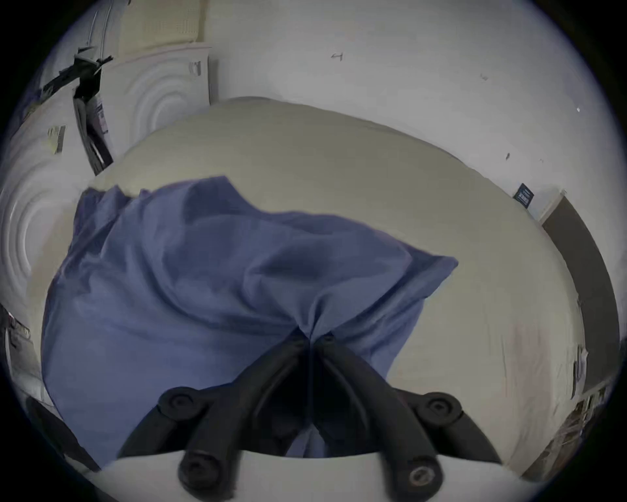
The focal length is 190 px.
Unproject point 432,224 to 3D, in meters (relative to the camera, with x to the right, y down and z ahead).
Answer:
(0.188, -0.044, 0.255)

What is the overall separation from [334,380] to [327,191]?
9.25 inches

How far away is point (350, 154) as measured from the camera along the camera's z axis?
35.4 cm

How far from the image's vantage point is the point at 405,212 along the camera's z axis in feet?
0.850

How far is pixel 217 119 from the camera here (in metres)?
0.436

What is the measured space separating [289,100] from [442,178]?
756 mm

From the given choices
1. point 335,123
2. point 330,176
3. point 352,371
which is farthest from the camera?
point 335,123

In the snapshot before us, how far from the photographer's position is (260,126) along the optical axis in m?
0.400

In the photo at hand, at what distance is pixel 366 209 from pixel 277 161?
17.1 cm

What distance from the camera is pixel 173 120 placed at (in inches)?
19.27

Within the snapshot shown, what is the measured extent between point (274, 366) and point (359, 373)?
37mm

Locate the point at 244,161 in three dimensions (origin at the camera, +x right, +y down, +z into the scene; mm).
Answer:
(-118, -152, 277)

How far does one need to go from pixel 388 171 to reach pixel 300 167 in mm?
183

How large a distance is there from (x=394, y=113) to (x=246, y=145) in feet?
2.306

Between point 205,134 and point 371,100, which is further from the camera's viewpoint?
point 371,100

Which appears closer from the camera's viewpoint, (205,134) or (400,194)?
(400,194)

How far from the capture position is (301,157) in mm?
308

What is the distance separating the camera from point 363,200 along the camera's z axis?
0.841 feet

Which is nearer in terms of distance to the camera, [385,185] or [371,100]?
[385,185]

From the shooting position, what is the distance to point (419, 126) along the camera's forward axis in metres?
0.627

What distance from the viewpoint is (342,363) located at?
73 mm

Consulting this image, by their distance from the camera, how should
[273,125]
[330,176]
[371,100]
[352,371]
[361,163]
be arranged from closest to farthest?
[352,371], [330,176], [361,163], [273,125], [371,100]

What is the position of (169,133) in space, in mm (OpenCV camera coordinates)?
(-421, -346, 359)
